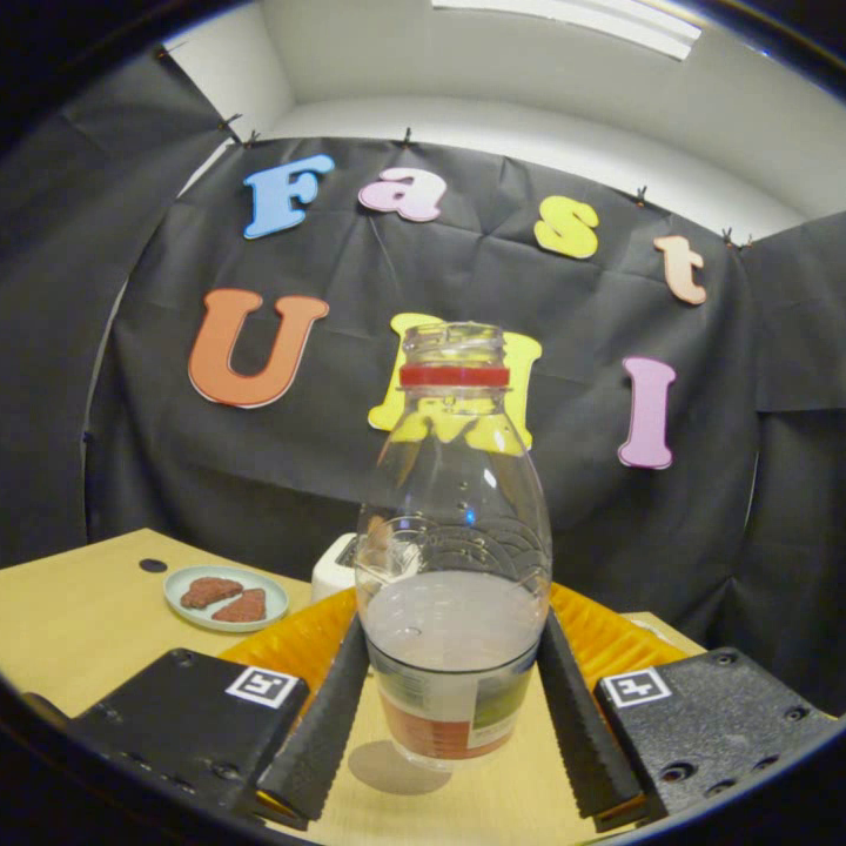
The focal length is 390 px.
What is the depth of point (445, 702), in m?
0.10
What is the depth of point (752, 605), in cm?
73.7
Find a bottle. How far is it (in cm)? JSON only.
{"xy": [456, 538], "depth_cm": 9.5}
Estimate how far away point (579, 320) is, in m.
0.86
